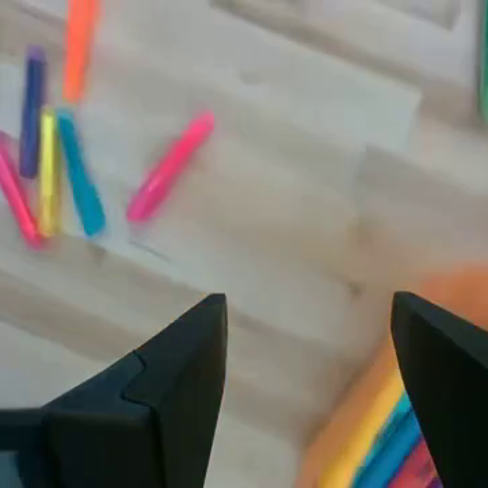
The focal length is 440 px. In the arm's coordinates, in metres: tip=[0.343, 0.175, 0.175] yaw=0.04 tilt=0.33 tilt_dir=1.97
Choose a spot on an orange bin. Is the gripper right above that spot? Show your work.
Orange bin: pixel (480, 294)
Where the gripper would land: (326, 256)
Offset right in the image ≈ 0.099 m
Offset up in the image ≈ -0.024 m
Image right, in the arm's axes = (cos(yaw), sin(yaw)) = (cos(0.04), sin(0.04)) = (0.999, 0.040)
Image up, in the arm's axes = (-sin(yaw), cos(yaw)) = (-0.040, 0.999)
Move = offset right × image right + offset up × image up = 0.099 × (0.999, 0.040) + (-0.024) × (-0.040, 0.999) = (0.100, -0.020) m
Target = tip + move = (0.343, 0.175) + (0.100, -0.020) = (0.443, 0.155) m
Length of the move = √(0.100² + (-0.020)²) = 0.102 m
Lined up (within 0.02 m)? 0.102 ≥ 0.02, so no
